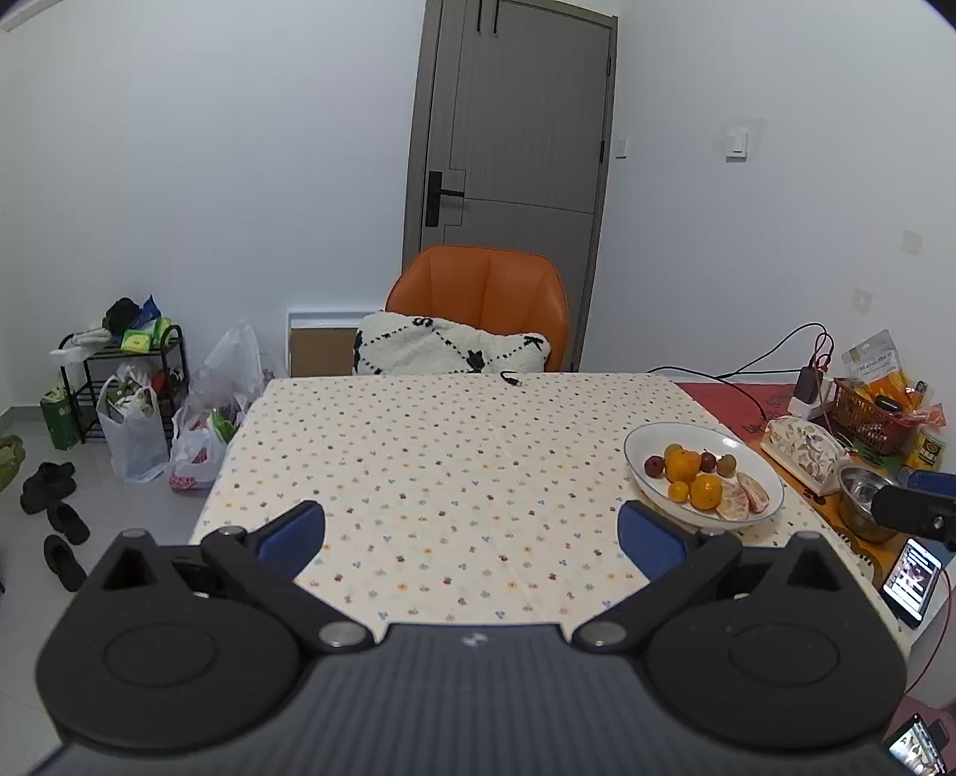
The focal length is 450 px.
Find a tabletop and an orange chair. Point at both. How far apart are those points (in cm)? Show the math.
Tabletop: pixel (443, 454), depth: about 50.8 cm
Orange chair: pixel (478, 293), depth: about 115.2 cm
Difference across the image: about 34.6 cm
Depth difference = 115.2 - 50.8 = 64.4 cm
Distance = sqrt(difference across the image^2 + depth difference^2) = sqrt(34.6^2 + 64.4^2) = 73.1 cm
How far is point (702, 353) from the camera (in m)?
1.295
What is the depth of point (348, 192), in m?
1.593
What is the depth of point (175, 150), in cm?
130.5
